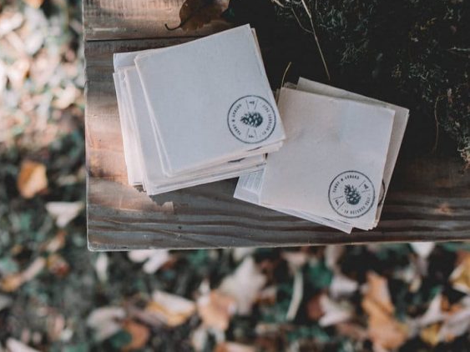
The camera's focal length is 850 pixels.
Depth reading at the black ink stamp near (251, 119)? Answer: ~0.838 m
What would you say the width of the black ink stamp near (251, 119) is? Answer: ~0.049 m
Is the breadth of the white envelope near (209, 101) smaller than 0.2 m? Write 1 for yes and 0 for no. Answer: 1
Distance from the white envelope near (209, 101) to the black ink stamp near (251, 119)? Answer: ~0.045 m
